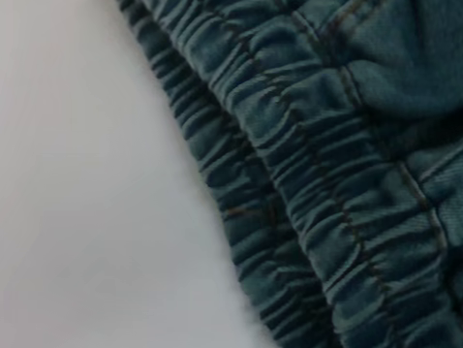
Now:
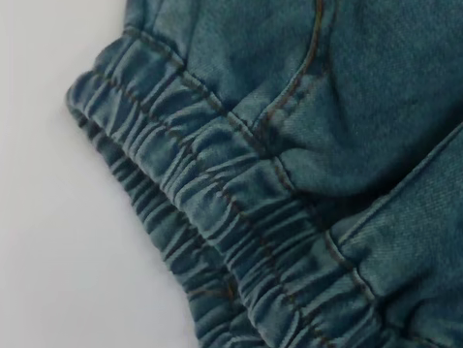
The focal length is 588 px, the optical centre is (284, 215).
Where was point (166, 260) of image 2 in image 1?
[202, 170]
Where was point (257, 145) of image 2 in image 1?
[321, 52]
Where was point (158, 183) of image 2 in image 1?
[207, 81]
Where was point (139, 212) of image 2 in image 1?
[178, 115]
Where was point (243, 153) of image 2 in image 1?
[306, 58]
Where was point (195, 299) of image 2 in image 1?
[231, 219]
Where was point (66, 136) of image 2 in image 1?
[104, 21]
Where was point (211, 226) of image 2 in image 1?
[264, 133]
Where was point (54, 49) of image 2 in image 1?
out of view
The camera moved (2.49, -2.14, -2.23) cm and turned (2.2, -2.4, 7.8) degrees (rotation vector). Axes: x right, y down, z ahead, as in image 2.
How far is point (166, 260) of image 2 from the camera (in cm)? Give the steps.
In image 1: (202, 170)
Lens distortion: small
Corrected for the turn = (202, 170) rotated by (-2.2, 2.4, -7.8) degrees = (223, 203)
Shift in x = 223 - 166 = 57 px
Pixels from centre = 223 - 284 = -61 px
Depth = (focal length × move right - pixels from centre × move ahead) / shift = (588 × 2.49 - (-61) × (-2.23)) / 57 = (1464.12 - 136.03) / 57 = 1328.09 / 57 = 23.3 cm
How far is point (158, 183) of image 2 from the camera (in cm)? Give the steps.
In image 1: (207, 81)
Lens distortion: small
Corrected for the turn = (207, 81) rotated by (-2.2, 2.4, -7.8) degrees = (217, 115)
Shift in y = 115 - 183 = -68 px
Pixels from centre = 115 - 215 = -100 px
Depth = (focal length × move down - pixels from centre × move ahead) / shift = (588 × (-2.14) - (-100) × (-2.23)) / (-68) = (-1258.32 - 223) / (-68) = -1481.32 / (-68) = 21.8 cm
